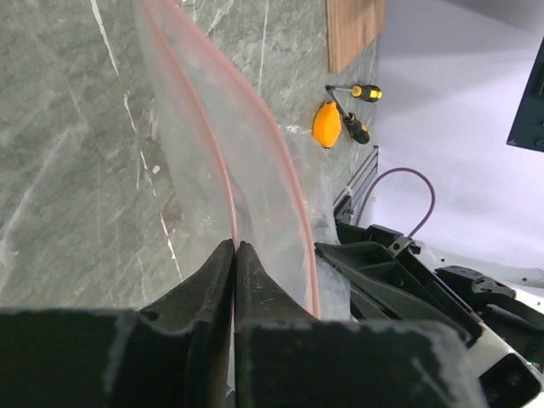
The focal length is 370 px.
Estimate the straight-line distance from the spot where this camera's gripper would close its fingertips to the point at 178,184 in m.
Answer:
0.173

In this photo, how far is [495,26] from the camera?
625 mm

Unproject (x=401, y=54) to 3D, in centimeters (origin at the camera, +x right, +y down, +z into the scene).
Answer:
(25.0, -28.9, 72.4)

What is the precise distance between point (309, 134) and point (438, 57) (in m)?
0.357

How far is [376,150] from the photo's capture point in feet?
2.785

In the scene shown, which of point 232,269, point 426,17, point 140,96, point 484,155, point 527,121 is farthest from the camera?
point 484,155

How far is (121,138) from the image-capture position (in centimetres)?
25.1

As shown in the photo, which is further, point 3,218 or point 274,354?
point 3,218

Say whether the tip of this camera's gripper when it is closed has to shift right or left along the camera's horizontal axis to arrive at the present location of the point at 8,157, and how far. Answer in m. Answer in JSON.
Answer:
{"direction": "left", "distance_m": 0.129}

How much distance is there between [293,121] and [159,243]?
0.810 ft

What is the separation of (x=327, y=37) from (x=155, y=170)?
34.1cm

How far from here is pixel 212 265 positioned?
11.0 cm

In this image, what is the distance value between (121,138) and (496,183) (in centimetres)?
75.5

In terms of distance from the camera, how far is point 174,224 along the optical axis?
1.045 feet

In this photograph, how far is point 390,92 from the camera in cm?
77.4

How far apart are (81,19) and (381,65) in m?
0.661

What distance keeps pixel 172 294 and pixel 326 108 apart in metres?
0.477

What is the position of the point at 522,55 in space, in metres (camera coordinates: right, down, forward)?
(0.416, -0.247, 0.629)

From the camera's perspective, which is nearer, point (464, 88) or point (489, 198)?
point (464, 88)

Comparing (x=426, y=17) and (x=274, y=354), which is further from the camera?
(x=426, y=17)

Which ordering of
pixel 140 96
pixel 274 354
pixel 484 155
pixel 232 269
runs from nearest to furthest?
pixel 274 354 < pixel 232 269 < pixel 140 96 < pixel 484 155

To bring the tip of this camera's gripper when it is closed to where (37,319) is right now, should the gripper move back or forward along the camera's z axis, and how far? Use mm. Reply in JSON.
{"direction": "back", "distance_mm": 116}

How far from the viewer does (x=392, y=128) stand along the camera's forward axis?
81.5 cm

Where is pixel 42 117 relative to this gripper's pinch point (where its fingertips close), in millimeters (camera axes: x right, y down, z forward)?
(-117, -68, 53)

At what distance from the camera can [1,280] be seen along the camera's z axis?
7.89 inches

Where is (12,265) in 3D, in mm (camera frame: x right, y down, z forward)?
(-152, 36, 204)

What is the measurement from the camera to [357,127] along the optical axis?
641mm
